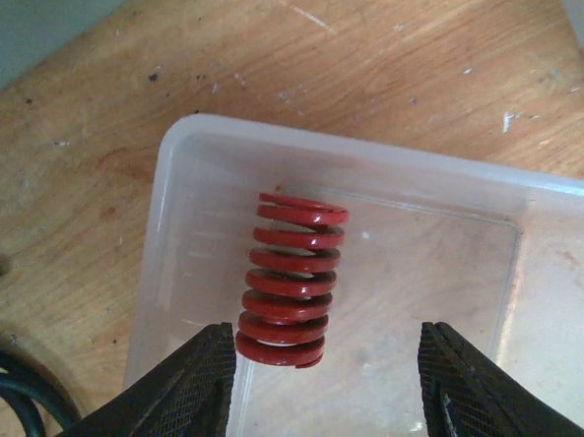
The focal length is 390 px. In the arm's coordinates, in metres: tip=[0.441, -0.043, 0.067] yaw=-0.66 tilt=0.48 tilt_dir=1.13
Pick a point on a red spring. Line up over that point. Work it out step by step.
Red spring: pixel (283, 323)
Spot straight below the gripper: (333, 316)
Offset right in the picture: about -0.014 m
Offset up in the picture: about 0.000 m
Picture right, in the arm's axes = (cos(yaw), sin(yaw)) = (cos(-0.66), sin(-0.66)) = (0.790, -0.613)
Picture up, in the arm's axes = (-sin(yaw), cos(yaw)) = (0.613, 0.790)
Move = offset right * picture right + offset up * picture up = -0.014 * (0.790, -0.613) + 0.000 * (0.613, 0.790) = (-0.011, 0.009) m
Target = tip + move = (0.441, -0.043) + (-0.011, 0.009) = (0.430, -0.034) m
Length of the move = sqrt((-0.011)^2 + 0.009^2) = 0.014 m
Already lined up (within 0.02 m)? 0.014 < 0.02, so yes
